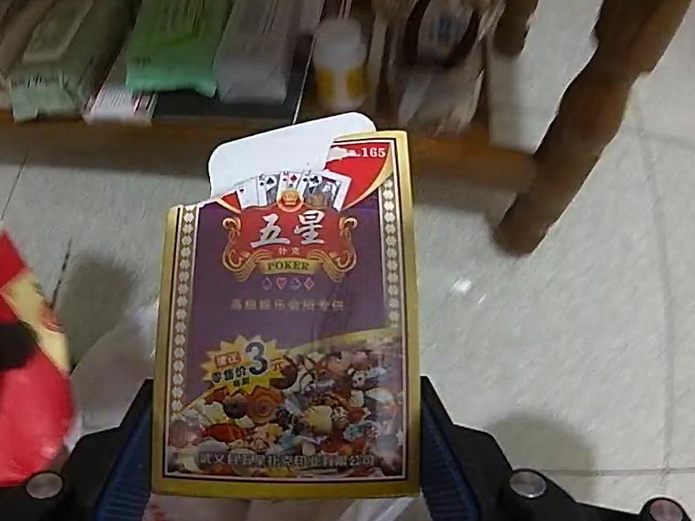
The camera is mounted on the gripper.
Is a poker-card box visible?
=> Yes.
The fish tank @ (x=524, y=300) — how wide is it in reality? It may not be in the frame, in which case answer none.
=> none
